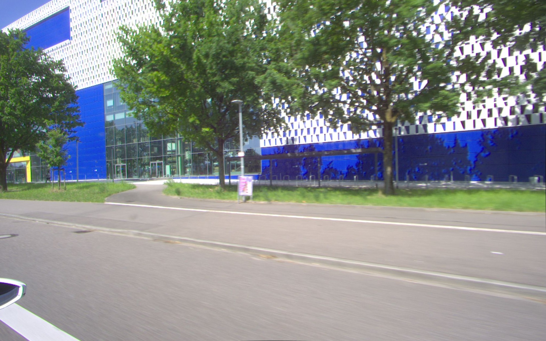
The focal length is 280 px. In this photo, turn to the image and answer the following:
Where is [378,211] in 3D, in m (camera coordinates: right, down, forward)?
(3.65, 1.19, 9.67)

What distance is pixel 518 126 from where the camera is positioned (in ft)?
72.5

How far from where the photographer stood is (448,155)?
2435 cm

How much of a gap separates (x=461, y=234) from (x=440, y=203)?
12.7 feet

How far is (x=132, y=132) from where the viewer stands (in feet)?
197

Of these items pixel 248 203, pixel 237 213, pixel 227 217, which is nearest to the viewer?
pixel 227 217

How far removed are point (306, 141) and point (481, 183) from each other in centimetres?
1587

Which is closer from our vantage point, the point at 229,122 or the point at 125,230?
the point at 125,230

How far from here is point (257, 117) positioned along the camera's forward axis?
17038mm

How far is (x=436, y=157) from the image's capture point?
2473 centimetres

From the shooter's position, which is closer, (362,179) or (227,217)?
(227,217)

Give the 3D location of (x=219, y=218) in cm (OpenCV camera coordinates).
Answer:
(-173, 135, 906)

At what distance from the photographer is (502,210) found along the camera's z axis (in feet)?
28.0

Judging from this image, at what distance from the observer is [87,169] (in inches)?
1898

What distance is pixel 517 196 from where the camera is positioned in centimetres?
1297

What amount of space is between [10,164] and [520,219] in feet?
127

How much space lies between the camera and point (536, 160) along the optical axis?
71.3 ft

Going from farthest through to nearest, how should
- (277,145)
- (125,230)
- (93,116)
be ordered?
(93,116) → (277,145) → (125,230)

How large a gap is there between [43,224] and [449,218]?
512 inches

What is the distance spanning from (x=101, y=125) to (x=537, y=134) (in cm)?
5500

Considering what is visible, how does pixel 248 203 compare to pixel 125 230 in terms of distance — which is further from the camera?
pixel 248 203

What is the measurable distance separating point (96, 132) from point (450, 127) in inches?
1985

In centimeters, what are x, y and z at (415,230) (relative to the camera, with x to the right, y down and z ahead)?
(341, 127, 670)
